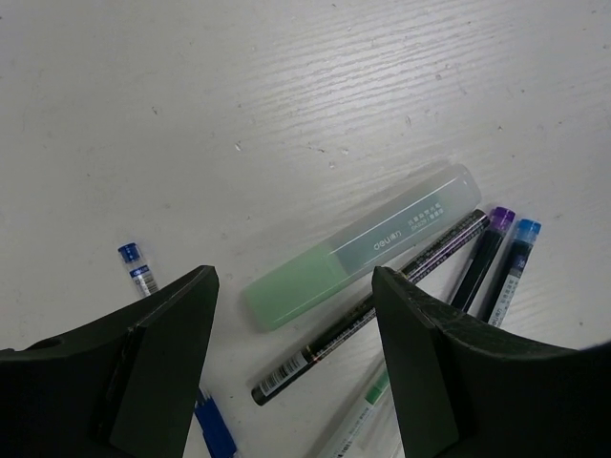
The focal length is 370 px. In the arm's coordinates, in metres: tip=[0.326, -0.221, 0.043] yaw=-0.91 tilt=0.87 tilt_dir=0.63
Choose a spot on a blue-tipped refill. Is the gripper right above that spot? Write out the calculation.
Blue-tipped refill: at (511, 262)
Where the gripper would land: (293, 271)
Offset right in the image ~ 0.104 m
Offset up in the image ~ 0.002 m
Image right, in the arm's axes = (cos(yaw), sin(yaw)) = (cos(-0.91), sin(-0.91)) = (0.614, -0.790)
Image up, in the arm's axes = (-sin(yaw), cos(yaw)) = (0.790, 0.614)
Move = offset right * image right + offset up * image up = 0.104 * (0.614, -0.790) + 0.002 * (0.790, 0.614) = (0.065, -0.081) m
New position = tip + move = (0.326, -0.221) + (0.065, -0.081) = (0.391, -0.302) m
Length of the move = sqrt(0.065**2 + (-0.081)**2) = 0.104 m
Lined up (within 0.02 m)? 0.104 >= 0.02, so no
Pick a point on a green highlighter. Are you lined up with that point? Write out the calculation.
Green highlighter: at (353, 253)
Where the gripper would land: (293, 271)
Offset right in the image ~ 0.026 m
Offset up in the image ~ 0.008 m
Image right, in the arm's axes = (cos(yaw), sin(yaw)) = (cos(-0.91), sin(-0.91)) = (0.614, -0.790)
Image up, in the arm's axes = (-sin(yaw), cos(yaw)) = (0.790, 0.614)
Move = offset right * image right + offset up * image up = 0.026 * (0.614, -0.790) + 0.008 * (0.790, 0.614) = (0.022, -0.016) m
New position = tip + move = (0.326, -0.221) + (0.022, -0.016) = (0.348, -0.237) m
Length of the move = sqrt(0.022**2 + (-0.016)**2) = 0.027 m
Lined up (within 0.02 m)? 0.027 >= 0.02, so no
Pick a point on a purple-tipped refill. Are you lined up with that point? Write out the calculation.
Purple-tipped refill: at (482, 253)
Where the gripper would land: (293, 271)
Offset right in the image ~ 0.090 m
Offset up in the image ~ 0.006 m
Image right, in the arm's axes = (cos(yaw), sin(yaw)) = (cos(-0.91), sin(-0.91)) = (0.614, -0.790)
Image up, in the arm's axes = (-sin(yaw), cos(yaw)) = (0.790, 0.614)
Move = offset right * image right + offset up * image up = 0.090 * (0.614, -0.790) + 0.006 * (0.790, 0.614) = (0.060, -0.067) m
New position = tip + move = (0.326, -0.221) + (0.060, -0.067) = (0.386, -0.288) m
Length of the move = sqrt(0.060**2 + (-0.067)**2) = 0.090 m
Lined up (within 0.02 m)? 0.090 >= 0.02, so no
